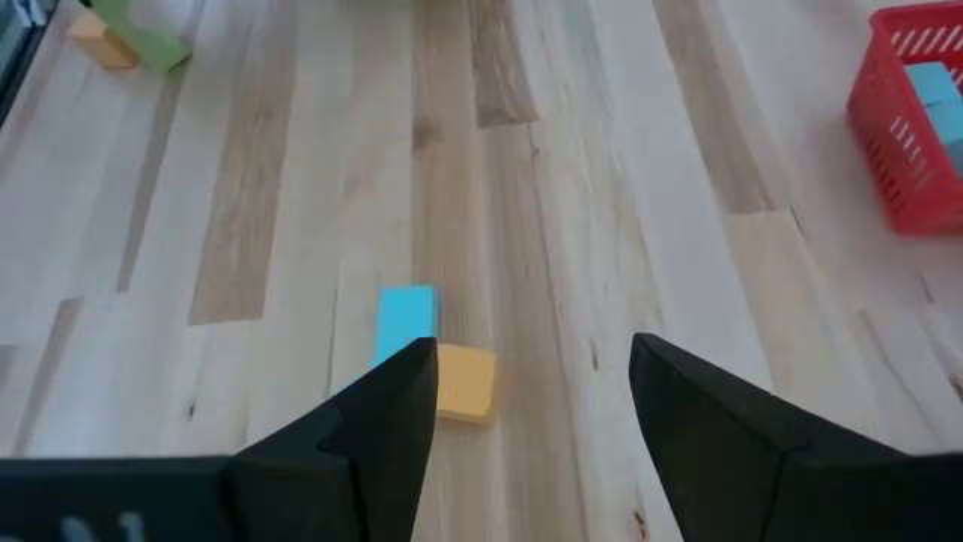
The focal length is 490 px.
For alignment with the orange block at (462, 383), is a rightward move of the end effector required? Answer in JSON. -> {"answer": false}
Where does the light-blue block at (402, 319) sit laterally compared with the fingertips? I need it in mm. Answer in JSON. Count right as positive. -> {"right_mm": -55}
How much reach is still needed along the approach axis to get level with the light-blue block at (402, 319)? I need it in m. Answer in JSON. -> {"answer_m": 0.13}
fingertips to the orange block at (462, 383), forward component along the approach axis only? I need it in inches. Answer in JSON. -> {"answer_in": 4}
